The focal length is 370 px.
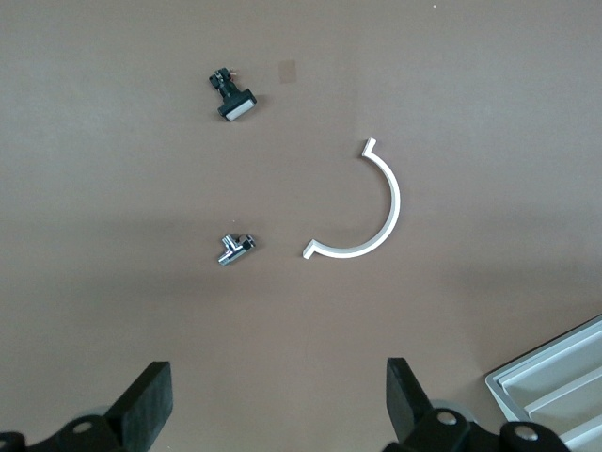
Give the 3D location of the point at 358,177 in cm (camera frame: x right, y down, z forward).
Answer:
(8.0, -7.6, 53.1)

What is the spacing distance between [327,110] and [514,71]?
10.41 inches

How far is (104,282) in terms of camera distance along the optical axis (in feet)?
1.83

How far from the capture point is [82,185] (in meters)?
0.53

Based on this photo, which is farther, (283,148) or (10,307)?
(10,307)

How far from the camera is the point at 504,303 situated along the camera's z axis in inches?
22.43

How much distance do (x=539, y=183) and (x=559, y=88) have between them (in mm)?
133

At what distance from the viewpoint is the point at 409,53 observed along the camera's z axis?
49.8 cm

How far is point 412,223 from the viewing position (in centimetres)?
54.4

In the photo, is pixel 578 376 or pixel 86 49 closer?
pixel 86 49

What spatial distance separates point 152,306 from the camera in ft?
1.86

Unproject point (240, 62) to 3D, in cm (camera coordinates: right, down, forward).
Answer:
(-8.7, -23.0, 49.9)

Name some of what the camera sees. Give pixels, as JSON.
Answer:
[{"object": "cabinet", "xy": [554, 381]}]

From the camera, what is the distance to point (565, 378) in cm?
56.2

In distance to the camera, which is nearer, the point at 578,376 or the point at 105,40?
the point at 105,40

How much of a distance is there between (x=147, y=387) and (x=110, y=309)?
51.0cm

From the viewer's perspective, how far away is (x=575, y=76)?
1.654ft

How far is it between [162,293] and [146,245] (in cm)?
7.9
